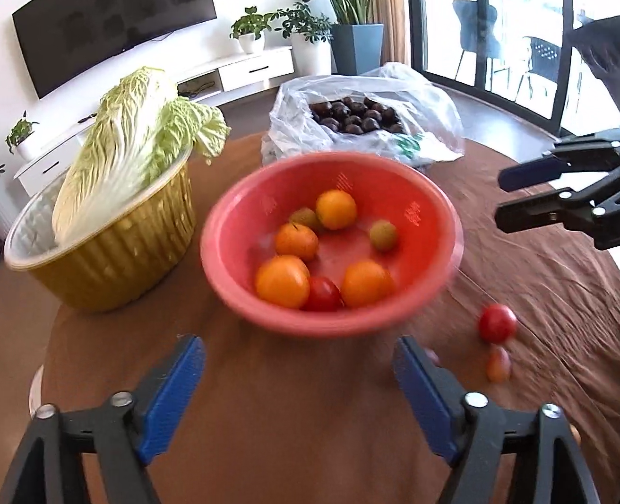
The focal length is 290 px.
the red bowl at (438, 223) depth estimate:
8.1 inches
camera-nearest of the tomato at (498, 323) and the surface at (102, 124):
the tomato at (498, 323)
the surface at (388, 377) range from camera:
7.1 inches
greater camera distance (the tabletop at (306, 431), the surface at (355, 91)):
the surface at (355, 91)
